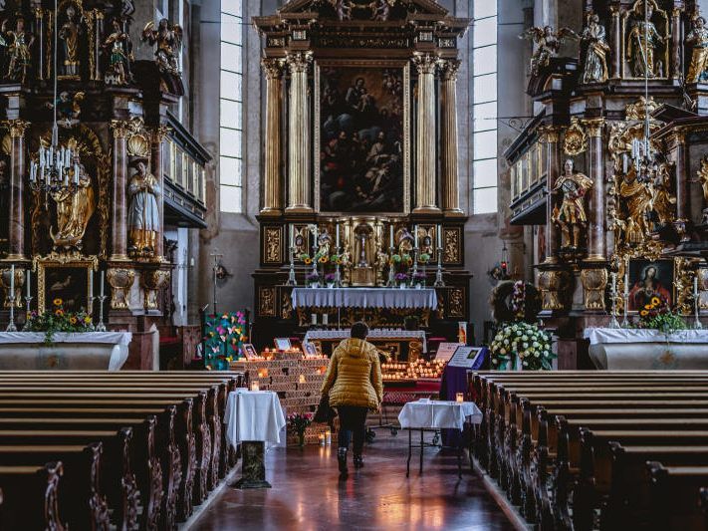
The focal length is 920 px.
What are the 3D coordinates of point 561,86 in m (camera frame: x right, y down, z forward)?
(4.14, -3.58, 18.41)

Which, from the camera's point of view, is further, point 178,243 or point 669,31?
point 178,243

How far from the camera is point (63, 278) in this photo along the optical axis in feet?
57.0

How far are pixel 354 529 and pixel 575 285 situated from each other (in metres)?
11.5

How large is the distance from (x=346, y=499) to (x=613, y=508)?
4210 millimetres

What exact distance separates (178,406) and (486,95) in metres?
22.1

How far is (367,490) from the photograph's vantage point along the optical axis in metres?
9.47

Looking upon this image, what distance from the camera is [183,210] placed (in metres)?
21.2

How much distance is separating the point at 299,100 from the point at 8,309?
422 inches

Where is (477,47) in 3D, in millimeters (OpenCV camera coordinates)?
(3815, -6738, 28484)

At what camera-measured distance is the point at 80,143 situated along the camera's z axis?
1780cm

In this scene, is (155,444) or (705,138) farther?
(705,138)

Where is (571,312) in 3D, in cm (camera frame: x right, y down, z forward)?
(421, 91, 1789)

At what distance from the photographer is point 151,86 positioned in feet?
60.7

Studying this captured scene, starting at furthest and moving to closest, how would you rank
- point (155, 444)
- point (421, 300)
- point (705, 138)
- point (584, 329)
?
point (421, 300) → point (584, 329) → point (705, 138) → point (155, 444)

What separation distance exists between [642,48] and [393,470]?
1068 cm

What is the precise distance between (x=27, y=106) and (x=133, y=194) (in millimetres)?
2668

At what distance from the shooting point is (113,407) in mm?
7172

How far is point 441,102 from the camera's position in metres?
25.4

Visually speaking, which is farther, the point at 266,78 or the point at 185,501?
the point at 266,78

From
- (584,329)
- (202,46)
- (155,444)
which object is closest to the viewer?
(155,444)

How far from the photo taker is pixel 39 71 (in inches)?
704

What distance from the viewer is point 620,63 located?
59.0 feet
